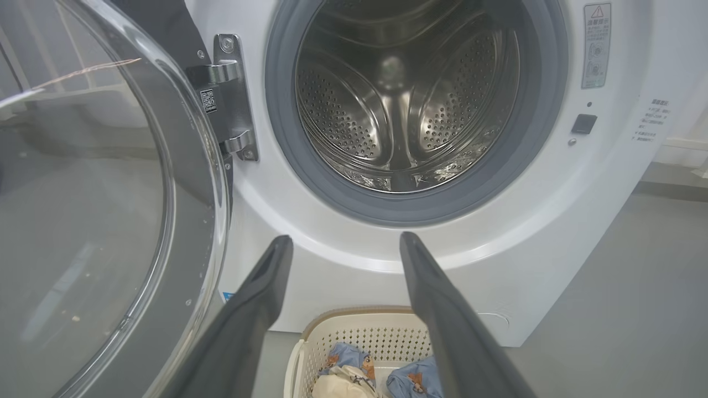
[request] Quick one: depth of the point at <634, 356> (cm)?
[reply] 51.8 cm.
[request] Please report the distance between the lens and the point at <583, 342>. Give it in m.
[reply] 0.544 m.
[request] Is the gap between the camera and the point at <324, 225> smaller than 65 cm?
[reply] Yes.
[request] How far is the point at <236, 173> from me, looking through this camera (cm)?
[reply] 34.0 cm.
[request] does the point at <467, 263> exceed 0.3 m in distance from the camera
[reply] Yes.
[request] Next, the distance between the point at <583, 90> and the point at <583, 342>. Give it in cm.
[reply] 54.9 cm.
